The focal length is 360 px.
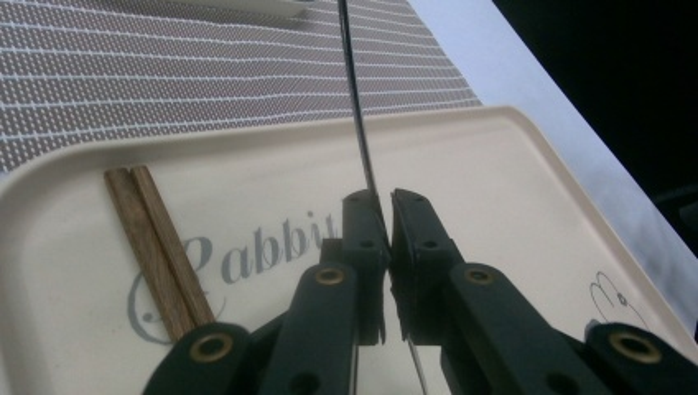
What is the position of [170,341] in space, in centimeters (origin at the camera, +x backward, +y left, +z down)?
(-10.9, 5.5, 4.4)

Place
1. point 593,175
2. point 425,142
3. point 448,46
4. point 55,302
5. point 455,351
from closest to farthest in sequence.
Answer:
point 455,351, point 55,302, point 425,142, point 448,46, point 593,175

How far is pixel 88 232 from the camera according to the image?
0.110 m

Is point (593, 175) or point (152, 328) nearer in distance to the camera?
point (152, 328)

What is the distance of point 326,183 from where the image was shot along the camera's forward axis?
175 millimetres

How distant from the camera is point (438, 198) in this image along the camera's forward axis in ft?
0.715

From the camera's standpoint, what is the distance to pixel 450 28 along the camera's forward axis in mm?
381

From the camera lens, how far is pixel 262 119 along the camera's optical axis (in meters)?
0.178

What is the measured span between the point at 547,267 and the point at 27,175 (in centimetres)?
27.7

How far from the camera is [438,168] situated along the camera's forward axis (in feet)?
0.766

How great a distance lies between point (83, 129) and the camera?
0.129 meters

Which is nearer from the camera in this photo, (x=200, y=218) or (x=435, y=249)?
(x=435, y=249)

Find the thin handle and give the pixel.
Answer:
[354, 99]

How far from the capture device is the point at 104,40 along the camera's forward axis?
15.2 cm

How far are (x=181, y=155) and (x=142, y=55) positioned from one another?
5.7 cm

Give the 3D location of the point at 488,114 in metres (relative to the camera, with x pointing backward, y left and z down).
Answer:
(-0.307, -0.119, -0.072)

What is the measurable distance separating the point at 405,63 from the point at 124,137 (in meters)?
0.219

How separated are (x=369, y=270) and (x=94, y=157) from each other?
0.099 metres
